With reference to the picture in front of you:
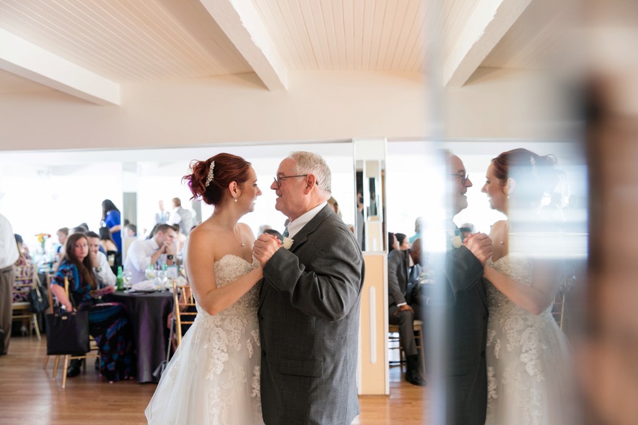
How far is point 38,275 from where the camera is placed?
7590mm

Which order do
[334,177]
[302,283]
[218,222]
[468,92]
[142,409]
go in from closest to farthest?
[468,92] < [302,283] < [218,222] < [142,409] < [334,177]

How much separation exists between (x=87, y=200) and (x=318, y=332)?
9233 mm

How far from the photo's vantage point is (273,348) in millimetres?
1893

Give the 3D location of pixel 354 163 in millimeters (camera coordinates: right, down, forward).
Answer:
(343, -472, 5020)

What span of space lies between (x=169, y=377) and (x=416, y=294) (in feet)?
12.4

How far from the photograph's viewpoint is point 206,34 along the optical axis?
3984 millimetres

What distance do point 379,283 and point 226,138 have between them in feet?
6.72

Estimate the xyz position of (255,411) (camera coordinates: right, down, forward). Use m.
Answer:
(-0.26, 0.80, 2.09)

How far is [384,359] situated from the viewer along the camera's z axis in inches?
192

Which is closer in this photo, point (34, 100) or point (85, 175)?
point (34, 100)

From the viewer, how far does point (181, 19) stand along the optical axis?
3.63 metres

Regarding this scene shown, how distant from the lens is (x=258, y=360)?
215 cm

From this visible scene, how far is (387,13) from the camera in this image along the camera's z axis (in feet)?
11.6

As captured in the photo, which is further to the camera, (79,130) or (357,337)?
(79,130)

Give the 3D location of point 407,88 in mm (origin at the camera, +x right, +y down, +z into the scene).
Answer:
(850, -1198, 5008)

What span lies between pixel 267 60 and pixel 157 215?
5.30m

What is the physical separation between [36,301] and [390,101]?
5795mm

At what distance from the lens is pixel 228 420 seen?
205 cm

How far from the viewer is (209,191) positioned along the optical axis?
7.57 feet

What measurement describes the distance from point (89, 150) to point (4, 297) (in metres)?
2.42

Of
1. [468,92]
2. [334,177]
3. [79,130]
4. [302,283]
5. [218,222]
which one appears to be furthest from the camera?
[334,177]

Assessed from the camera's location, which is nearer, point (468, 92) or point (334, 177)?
point (468, 92)
